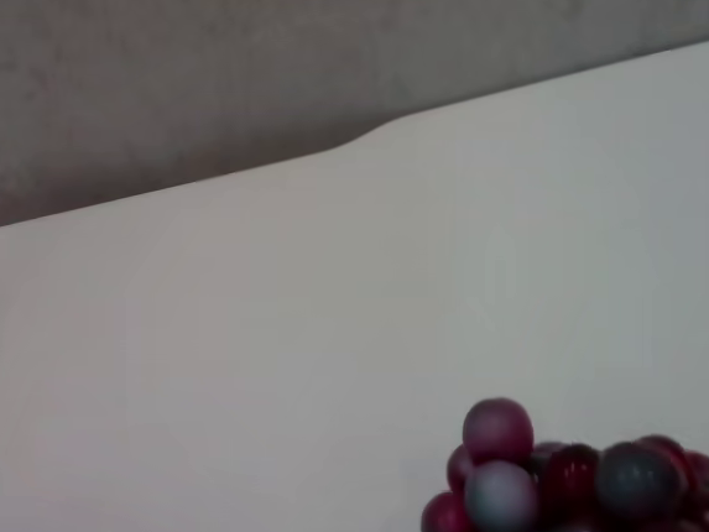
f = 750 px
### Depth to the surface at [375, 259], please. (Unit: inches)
15.5 inches

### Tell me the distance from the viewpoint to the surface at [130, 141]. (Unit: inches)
21.8 inches

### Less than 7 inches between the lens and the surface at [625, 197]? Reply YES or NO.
NO

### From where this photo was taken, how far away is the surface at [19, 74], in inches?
20.7 inches

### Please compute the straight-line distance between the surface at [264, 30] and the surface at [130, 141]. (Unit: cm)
13.5 centimetres

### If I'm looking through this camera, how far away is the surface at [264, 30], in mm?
497 millimetres

